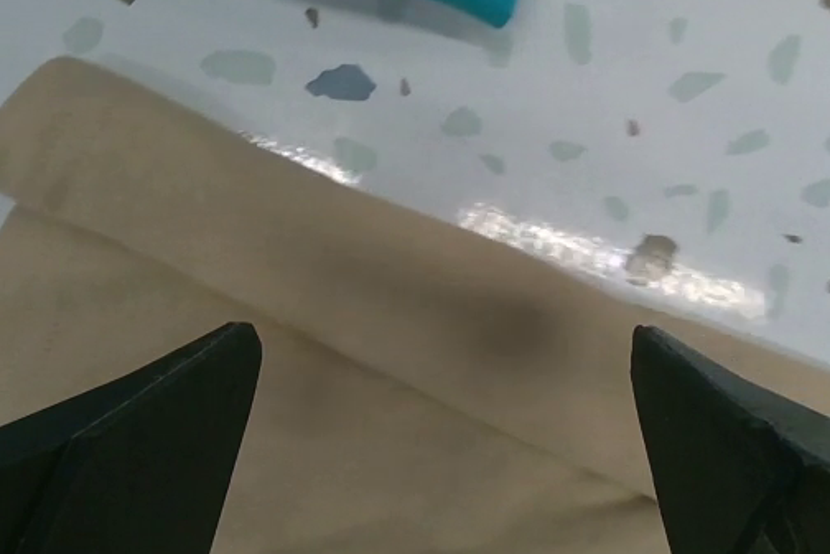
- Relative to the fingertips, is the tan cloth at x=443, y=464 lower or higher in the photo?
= lower
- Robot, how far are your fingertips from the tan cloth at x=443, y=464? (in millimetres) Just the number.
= 65
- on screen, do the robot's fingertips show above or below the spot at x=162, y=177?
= below
